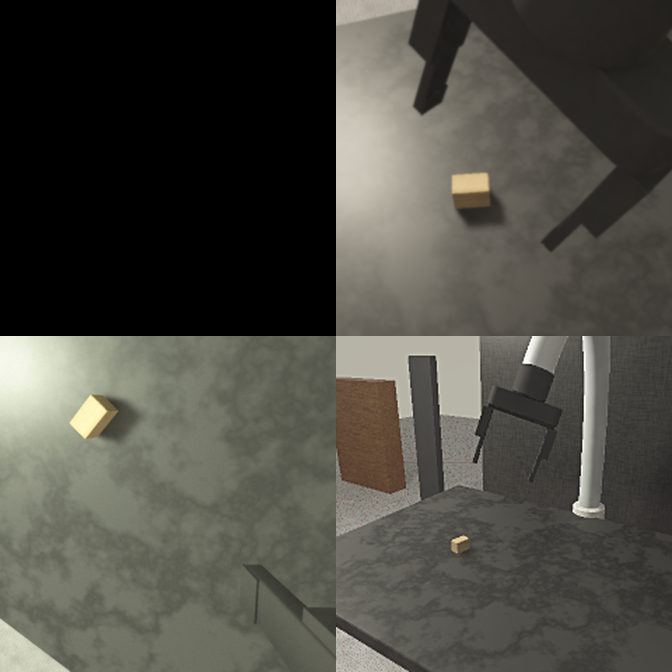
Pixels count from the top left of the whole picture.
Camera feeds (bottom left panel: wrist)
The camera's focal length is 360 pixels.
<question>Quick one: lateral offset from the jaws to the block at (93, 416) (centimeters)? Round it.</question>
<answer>3 cm to the left</answer>
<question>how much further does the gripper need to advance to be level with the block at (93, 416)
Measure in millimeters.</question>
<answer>approximately 196 mm</answer>
